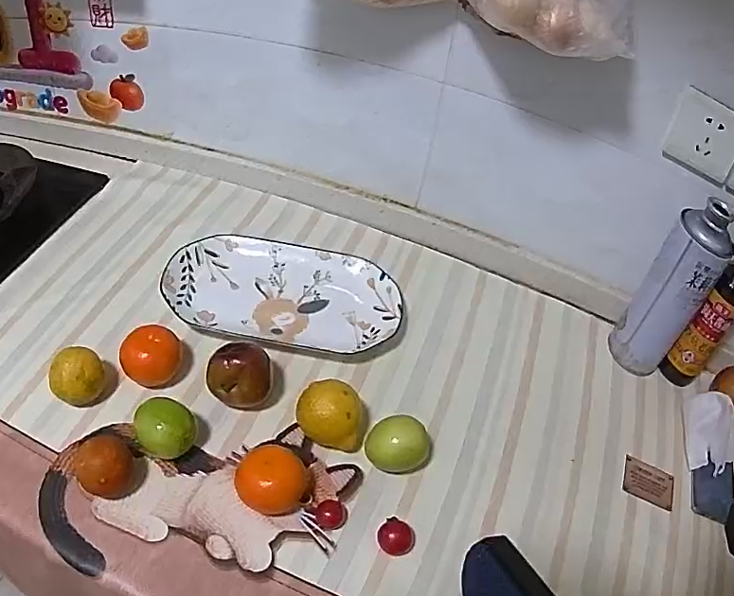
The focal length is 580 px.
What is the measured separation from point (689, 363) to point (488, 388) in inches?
11.75

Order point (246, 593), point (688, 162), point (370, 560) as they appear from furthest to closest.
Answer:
1. point (688, 162)
2. point (370, 560)
3. point (246, 593)

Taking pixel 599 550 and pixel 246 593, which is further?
pixel 599 550

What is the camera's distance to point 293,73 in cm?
69.8

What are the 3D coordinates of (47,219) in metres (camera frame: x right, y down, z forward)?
(-0.437, -0.122, 0.723)

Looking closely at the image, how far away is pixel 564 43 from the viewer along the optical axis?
1.569 ft

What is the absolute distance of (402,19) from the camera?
0.610 metres

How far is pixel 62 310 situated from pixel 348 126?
42.2cm

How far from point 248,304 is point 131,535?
300 millimetres

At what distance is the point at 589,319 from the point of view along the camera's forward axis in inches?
30.09

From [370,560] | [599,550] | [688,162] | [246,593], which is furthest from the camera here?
[688,162]

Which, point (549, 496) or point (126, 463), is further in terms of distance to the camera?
point (549, 496)

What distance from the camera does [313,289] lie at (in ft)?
2.290

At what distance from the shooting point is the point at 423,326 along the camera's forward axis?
2.285 feet

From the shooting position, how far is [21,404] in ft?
1.708

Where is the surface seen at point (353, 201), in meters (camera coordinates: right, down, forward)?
(-0.015, -0.132, 0.792)

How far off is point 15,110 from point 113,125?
0.221 m

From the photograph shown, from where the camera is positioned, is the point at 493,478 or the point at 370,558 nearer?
the point at 370,558

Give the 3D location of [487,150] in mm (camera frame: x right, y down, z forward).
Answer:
(153, -180, 692)

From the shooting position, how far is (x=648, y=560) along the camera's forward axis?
0.535m

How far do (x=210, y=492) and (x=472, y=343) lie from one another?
35.3cm

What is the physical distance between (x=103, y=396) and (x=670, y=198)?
2.262 ft

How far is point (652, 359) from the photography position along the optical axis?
692 mm
